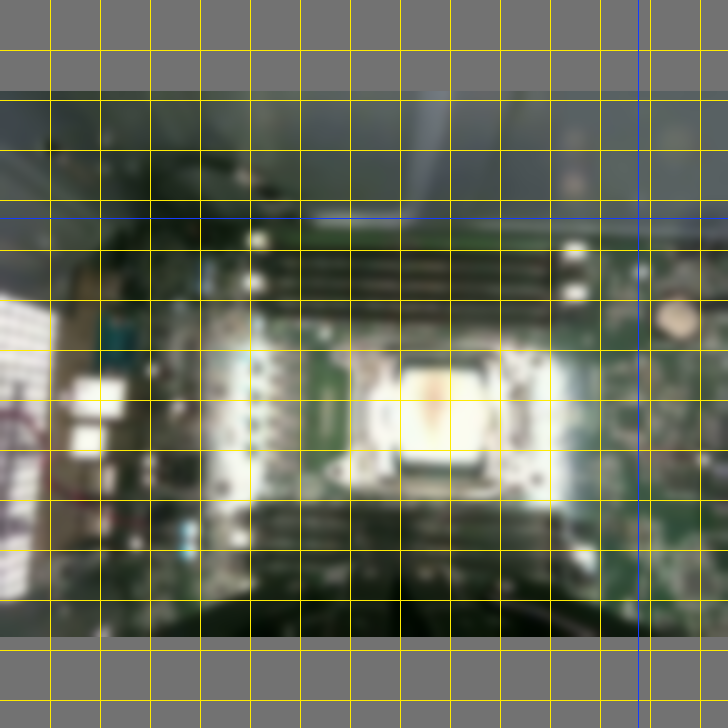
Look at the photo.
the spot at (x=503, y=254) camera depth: 223 millimeters
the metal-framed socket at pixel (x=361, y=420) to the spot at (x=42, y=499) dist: 137 millimeters
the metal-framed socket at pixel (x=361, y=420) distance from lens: 215 millimeters
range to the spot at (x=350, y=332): 224 millimeters
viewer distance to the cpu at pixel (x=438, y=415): 210 millimeters
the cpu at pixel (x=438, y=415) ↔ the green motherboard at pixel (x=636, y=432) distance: 98 millimeters
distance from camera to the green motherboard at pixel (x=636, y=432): 216 millimeters
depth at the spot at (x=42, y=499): 181 millimeters
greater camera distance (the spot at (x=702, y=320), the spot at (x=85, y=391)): The spot at (x=702, y=320)
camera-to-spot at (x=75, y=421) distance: 193 millimeters
